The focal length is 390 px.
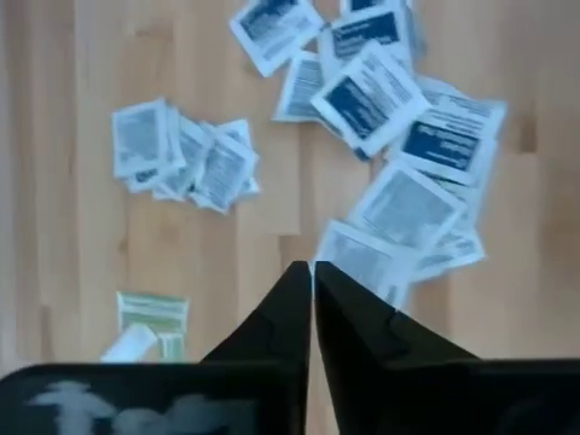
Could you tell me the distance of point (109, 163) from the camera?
11.47 inches

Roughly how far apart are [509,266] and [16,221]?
14.30 inches

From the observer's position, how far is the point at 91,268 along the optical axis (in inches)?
11.79

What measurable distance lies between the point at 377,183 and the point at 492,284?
8.4 centimetres

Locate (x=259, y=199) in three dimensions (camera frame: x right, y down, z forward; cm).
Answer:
(-2.0, -1.1, 25.7)

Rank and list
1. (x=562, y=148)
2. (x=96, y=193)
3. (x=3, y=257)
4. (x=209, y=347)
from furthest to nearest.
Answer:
1. (x=3, y=257)
2. (x=96, y=193)
3. (x=209, y=347)
4. (x=562, y=148)

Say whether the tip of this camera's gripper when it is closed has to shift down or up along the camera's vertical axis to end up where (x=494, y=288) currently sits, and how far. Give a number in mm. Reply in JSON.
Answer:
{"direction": "down", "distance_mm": 20}

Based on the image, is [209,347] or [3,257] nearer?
[209,347]

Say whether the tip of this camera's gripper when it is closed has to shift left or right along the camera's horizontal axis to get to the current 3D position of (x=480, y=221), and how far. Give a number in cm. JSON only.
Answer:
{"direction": "right", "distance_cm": 9.7}

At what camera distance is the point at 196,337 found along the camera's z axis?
10.79 inches

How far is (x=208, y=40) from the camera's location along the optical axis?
0.265 meters

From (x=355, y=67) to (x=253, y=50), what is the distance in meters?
0.070

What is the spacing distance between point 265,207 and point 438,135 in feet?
0.365

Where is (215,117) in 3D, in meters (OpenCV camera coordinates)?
(-0.050, -0.067, 0.264)

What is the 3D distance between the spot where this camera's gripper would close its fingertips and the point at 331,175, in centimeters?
14.2

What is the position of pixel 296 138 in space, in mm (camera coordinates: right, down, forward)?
(4, -50, 249)

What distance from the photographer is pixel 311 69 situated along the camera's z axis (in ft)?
0.791

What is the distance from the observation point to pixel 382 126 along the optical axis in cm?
22.4

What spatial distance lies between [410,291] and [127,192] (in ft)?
0.678

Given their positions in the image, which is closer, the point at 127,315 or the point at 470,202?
the point at 470,202

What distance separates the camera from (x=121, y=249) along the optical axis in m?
0.290

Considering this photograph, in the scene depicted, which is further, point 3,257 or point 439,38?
point 3,257

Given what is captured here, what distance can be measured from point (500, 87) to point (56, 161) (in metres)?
0.314

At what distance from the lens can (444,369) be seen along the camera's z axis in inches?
1.67

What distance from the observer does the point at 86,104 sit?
0.972 feet

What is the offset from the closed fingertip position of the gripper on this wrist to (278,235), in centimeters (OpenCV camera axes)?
(-1.5, -0.7, 14.5)

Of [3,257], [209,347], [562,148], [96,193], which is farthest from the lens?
[3,257]
